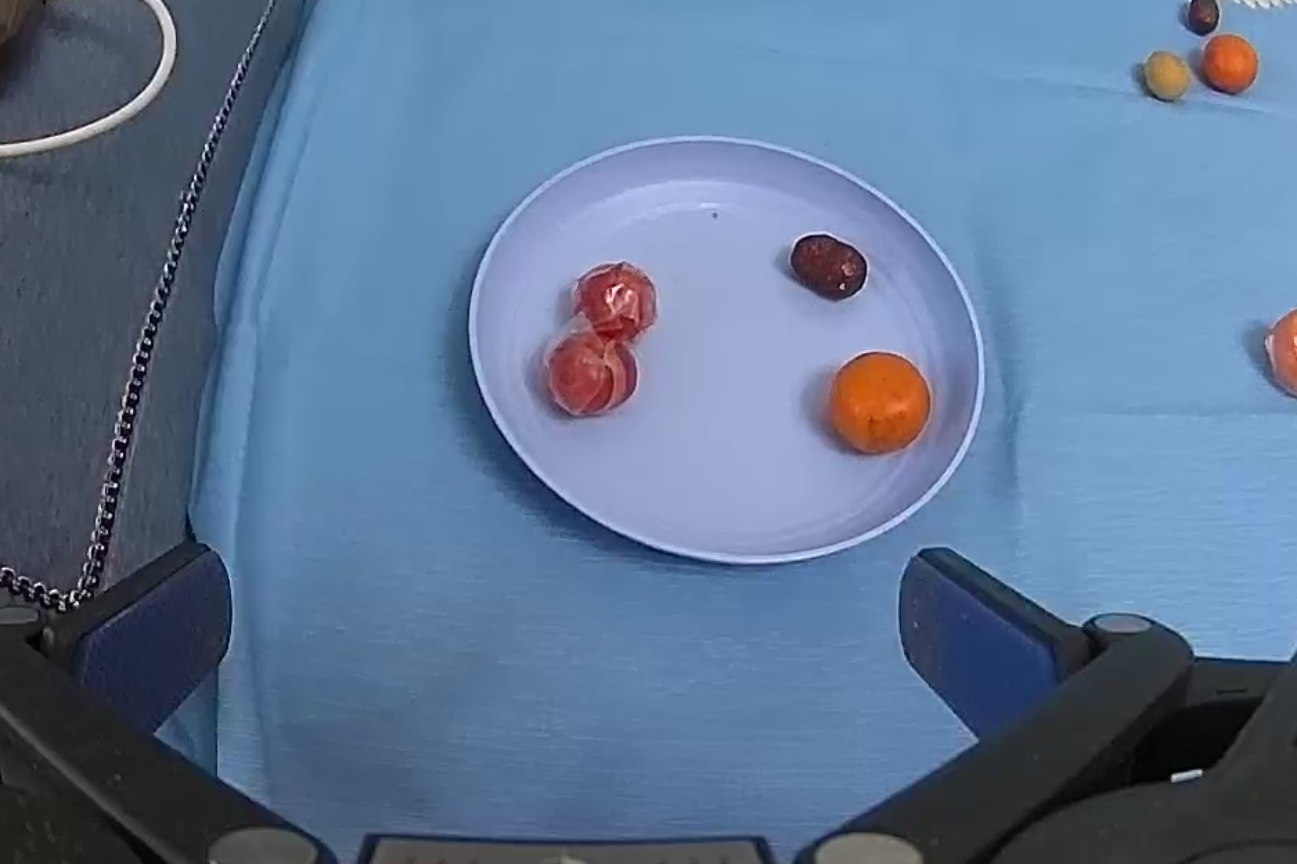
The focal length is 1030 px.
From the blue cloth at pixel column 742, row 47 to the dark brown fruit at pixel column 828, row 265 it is 16.2 cm.
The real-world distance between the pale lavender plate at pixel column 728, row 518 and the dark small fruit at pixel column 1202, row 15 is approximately 46.2 cm.
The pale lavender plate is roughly 19.6 cm across.
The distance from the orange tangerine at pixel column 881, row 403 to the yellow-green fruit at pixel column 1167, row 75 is 31.0 cm.
